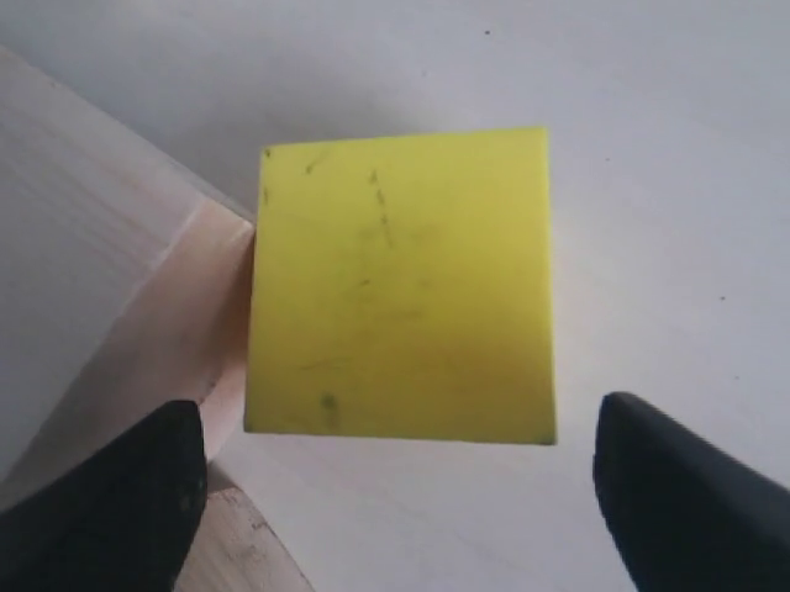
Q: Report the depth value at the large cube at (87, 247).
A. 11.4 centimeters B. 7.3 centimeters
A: A
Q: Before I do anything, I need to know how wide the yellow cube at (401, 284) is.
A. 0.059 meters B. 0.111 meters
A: A
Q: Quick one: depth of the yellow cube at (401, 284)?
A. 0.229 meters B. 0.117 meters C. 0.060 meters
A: B
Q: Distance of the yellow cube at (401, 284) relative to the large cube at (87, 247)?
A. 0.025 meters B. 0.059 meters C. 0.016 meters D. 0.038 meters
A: B
